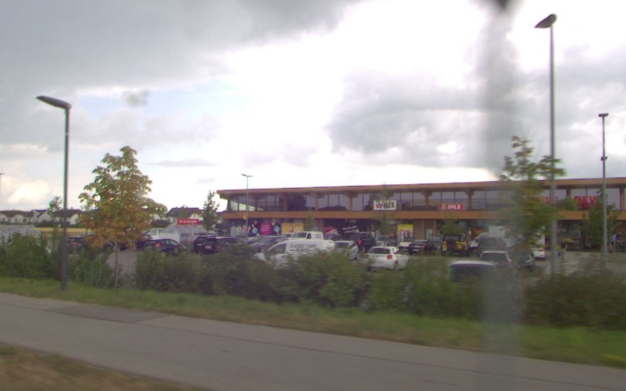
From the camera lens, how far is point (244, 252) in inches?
485

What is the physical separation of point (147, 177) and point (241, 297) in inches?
305

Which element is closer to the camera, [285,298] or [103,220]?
[285,298]

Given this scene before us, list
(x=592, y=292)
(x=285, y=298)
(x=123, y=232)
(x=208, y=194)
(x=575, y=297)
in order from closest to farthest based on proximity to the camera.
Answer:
(x=592, y=292)
(x=575, y=297)
(x=285, y=298)
(x=123, y=232)
(x=208, y=194)

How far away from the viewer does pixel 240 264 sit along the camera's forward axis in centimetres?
1217

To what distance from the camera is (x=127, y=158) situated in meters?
18.0

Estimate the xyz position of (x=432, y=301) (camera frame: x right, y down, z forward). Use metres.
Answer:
(2.43, 2.11, 10.83)

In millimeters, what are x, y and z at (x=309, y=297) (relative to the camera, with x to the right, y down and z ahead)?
(-96, 2096, 10907)

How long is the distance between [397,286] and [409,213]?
186 ft

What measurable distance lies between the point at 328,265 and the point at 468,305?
2.78 meters

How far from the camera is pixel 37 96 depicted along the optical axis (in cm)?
1009

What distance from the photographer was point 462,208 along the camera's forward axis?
210ft

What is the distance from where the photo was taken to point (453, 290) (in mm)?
10606

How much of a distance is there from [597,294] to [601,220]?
903 inches

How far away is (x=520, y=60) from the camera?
1964 millimetres

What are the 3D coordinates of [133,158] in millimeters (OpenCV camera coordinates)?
(-6521, -1267, 18087)

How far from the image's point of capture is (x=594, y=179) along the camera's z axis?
6357cm

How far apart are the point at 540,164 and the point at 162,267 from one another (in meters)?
9.93

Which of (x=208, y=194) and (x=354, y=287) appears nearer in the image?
(x=354, y=287)

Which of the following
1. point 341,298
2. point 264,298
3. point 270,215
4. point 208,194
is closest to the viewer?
point 341,298

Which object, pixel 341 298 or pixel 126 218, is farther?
pixel 126 218

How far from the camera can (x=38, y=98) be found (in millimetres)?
10203

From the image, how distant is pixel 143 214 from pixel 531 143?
39.4 feet
